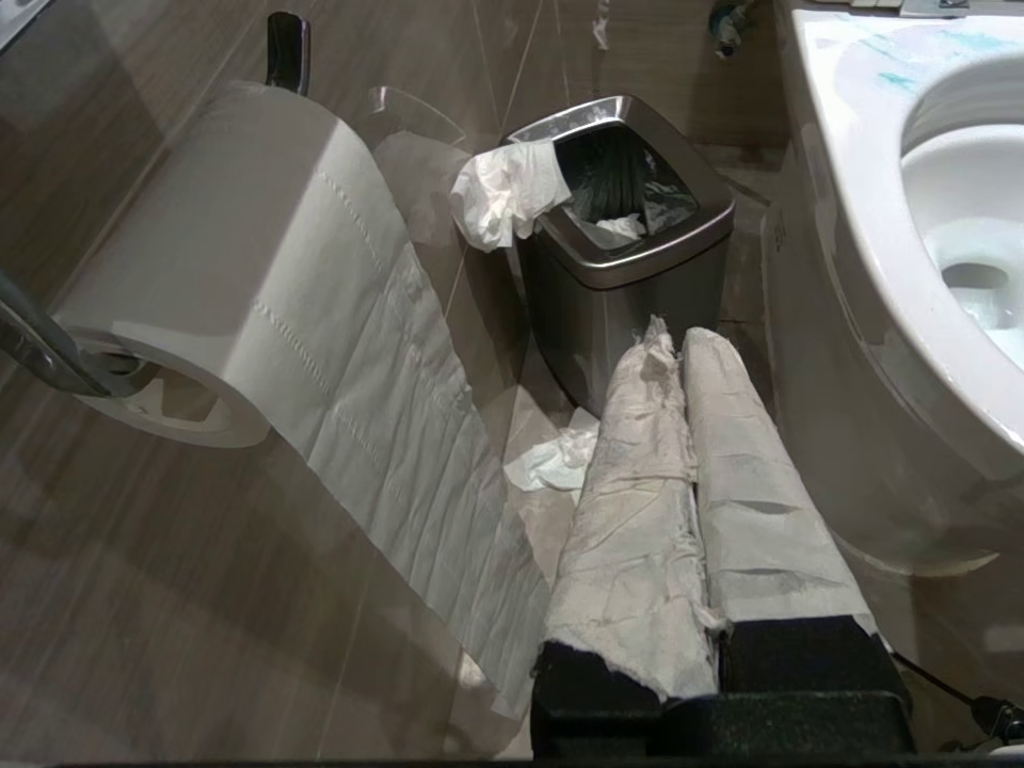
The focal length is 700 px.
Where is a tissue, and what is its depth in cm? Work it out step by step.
Position in the image: (508, 185)
Opposite edges: (452, 214), (562, 176)
Size in pixels = √((562 - 452)² + (214 - 176)²) = 116 px
Actual size ≈ 10.8 cm
Depth = focal length × actual size / size in pixels = 700 × 10.8 / 116 = 65.2 cm
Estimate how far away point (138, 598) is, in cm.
28.3
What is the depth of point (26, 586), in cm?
23.2
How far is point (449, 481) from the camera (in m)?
0.362
